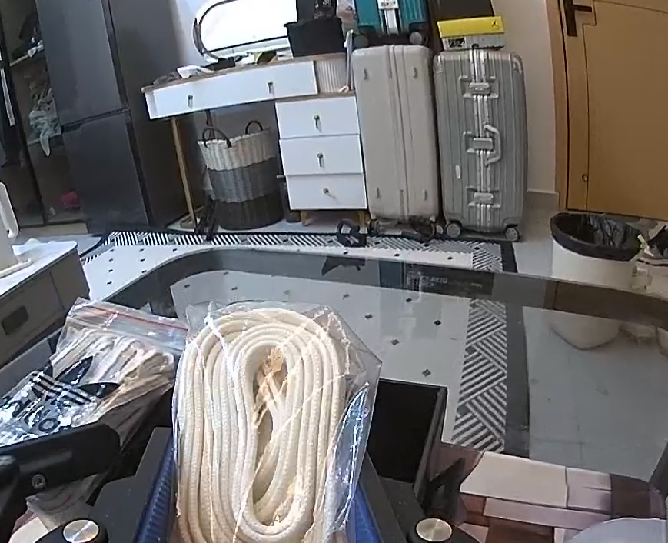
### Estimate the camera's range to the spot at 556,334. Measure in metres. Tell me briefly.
0.41m.

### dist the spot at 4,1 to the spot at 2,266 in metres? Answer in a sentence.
They're about 2.18m apart.

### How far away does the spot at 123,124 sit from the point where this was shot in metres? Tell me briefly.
2.05m, roughly.

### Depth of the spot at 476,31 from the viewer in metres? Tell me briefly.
About 1.63m.

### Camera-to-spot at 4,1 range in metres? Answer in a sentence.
It's about 1.95m away.

